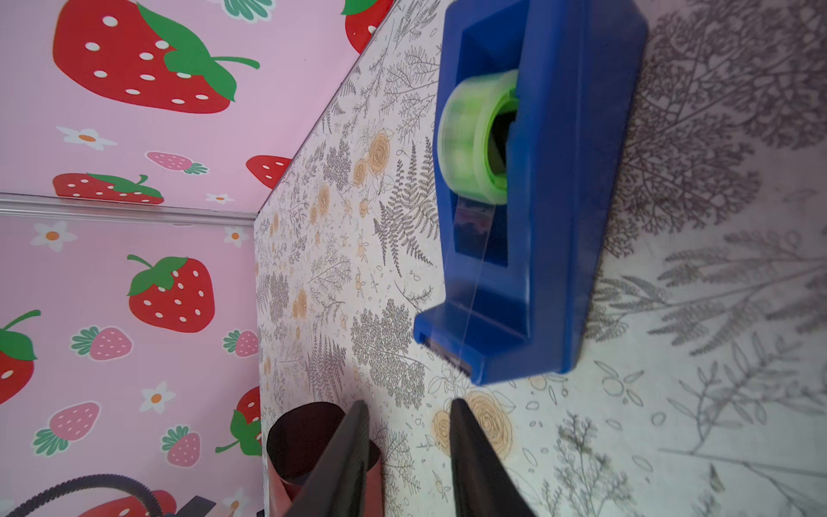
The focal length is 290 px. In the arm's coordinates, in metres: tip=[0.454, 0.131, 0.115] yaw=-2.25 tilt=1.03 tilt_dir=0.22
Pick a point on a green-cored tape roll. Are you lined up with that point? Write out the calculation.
Green-cored tape roll: pixel (480, 106)
Spot straight below the gripper: (553, 364)
Offset right in the picture: about 0.020 m (as if seen from straight overhead; perspective puts the point's pixel left of the landing spot)
Offset up in the picture: about 0.096 m
Picture right, in the arm's axes = (cos(yaw), sin(yaw)) = (cos(-2.25), sin(-2.25)) = (-0.628, -0.778)
Picture up, in the arm's axes = (-sin(yaw), cos(yaw)) = (0.778, -0.628)
Move = offset right * picture right + offset up * picture up = 0.020 * (-0.628, -0.778) + 0.096 * (0.778, -0.628) = (0.062, -0.076) m
New position = tip + move = (0.454, 0.131) + (0.062, -0.076) = (0.516, 0.055) m
Length of the move = sqrt(0.062^2 + (-0.076)^2) = 0.098 m
Lined up (within 0.02 m)? 0.098 >= 0.02, so no
